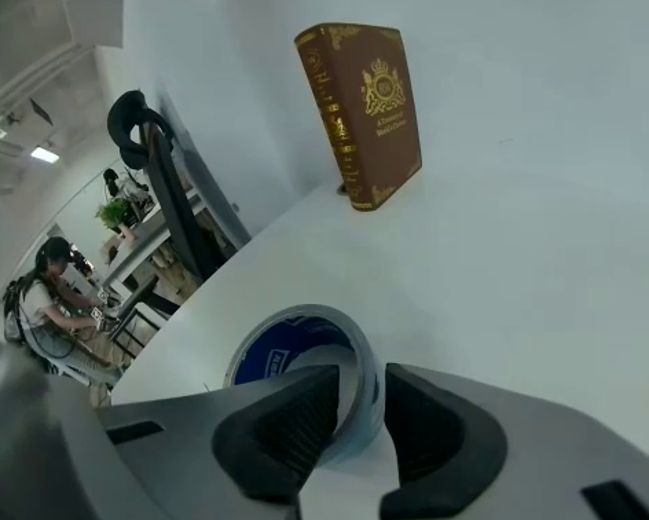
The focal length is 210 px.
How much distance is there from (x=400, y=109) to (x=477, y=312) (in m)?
0.281

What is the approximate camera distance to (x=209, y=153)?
1.539 ft

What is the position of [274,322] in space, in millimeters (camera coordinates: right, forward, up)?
(-32, 128, -39)

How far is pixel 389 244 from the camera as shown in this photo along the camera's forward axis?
0.705ft

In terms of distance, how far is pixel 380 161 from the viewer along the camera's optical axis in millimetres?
251

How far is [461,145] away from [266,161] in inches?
19.51

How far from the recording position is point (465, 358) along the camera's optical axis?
0.110m

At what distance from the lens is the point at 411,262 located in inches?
7.31

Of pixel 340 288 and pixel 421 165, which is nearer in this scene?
pixel 340 288

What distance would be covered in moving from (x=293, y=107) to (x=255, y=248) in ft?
1.086

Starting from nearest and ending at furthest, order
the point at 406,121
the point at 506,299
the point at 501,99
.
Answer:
the point at 506,299 < the point at 501,99 < the point at 406,121

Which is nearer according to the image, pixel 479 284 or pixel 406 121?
pixel 479 284

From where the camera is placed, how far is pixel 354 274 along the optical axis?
205 mm

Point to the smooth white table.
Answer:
(589,285)

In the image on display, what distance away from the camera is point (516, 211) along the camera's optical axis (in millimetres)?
169

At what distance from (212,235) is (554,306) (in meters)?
0.745

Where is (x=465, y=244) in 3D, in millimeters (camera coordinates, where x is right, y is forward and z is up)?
(137, 173, 16)

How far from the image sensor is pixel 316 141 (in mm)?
438
